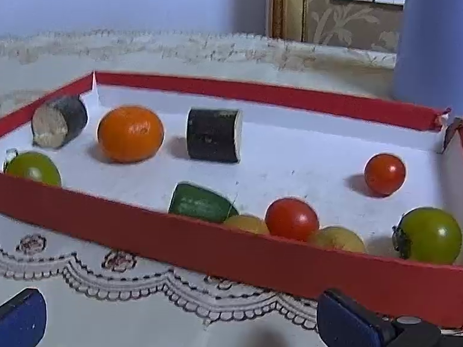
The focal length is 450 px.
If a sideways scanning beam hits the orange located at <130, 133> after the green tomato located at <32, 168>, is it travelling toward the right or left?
right
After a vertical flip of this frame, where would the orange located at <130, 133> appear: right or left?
left
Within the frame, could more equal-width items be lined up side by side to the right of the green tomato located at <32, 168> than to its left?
yes
